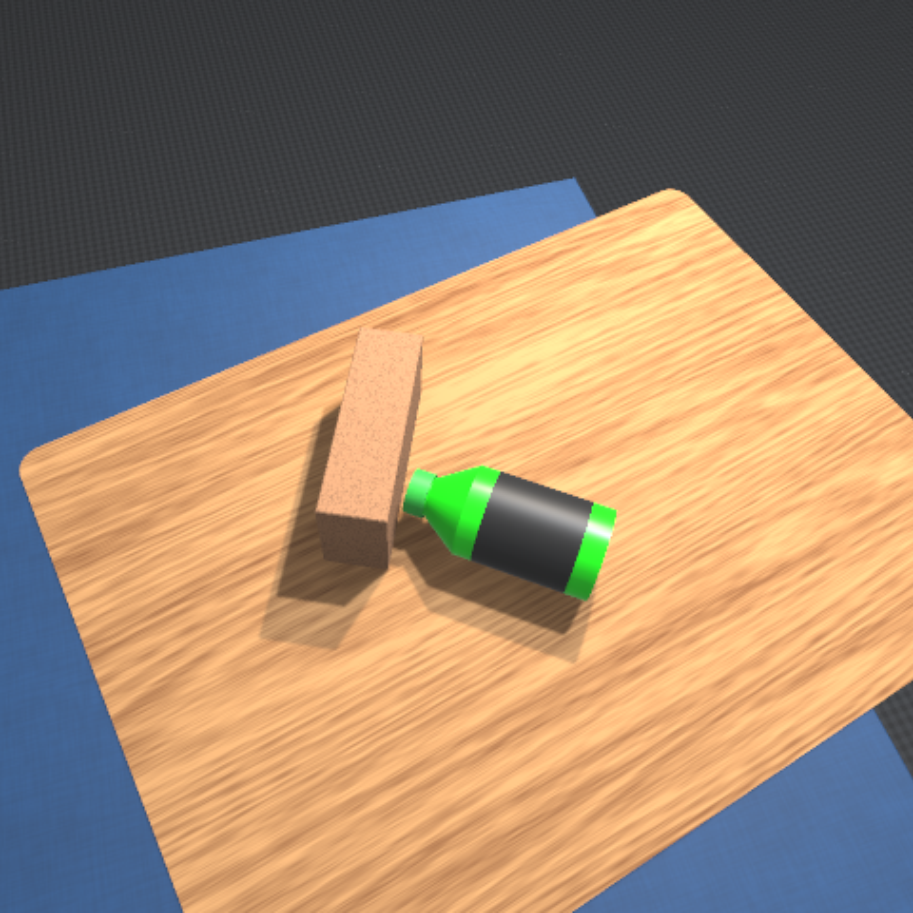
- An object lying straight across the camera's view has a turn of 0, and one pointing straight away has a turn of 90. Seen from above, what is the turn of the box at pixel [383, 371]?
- 83 degrees
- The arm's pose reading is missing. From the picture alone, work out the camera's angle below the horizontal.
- 59 degrees
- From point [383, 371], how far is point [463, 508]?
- 106 mm
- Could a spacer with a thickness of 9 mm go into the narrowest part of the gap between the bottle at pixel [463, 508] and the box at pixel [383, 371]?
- no
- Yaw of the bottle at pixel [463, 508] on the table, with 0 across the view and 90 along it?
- 19 degrees
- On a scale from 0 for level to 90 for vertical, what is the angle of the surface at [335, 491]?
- 0 degrees
